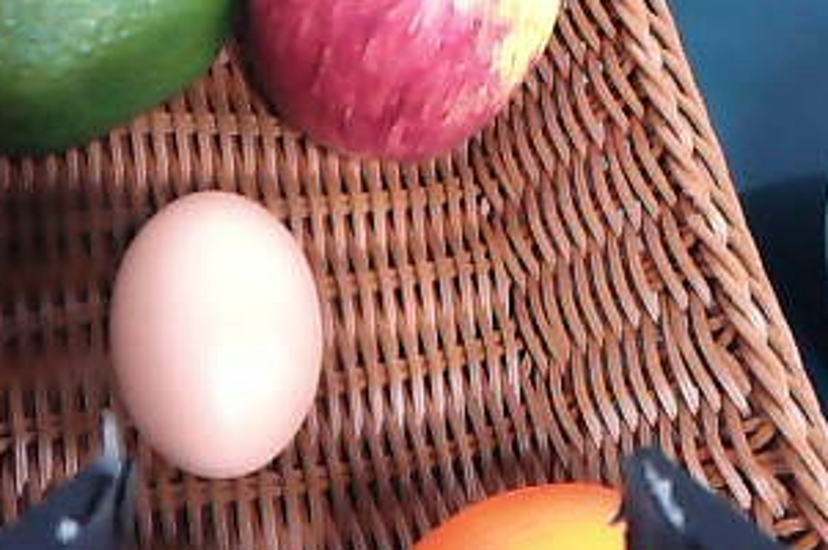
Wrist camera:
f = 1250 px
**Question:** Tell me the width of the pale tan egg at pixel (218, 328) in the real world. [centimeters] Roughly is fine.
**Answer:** 4 cm

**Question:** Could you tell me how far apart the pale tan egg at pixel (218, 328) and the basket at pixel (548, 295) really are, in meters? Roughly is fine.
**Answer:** 0.09 m

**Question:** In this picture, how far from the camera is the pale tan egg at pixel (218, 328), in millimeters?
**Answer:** 244 mm

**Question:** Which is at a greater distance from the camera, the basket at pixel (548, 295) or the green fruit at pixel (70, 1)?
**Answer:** The basket

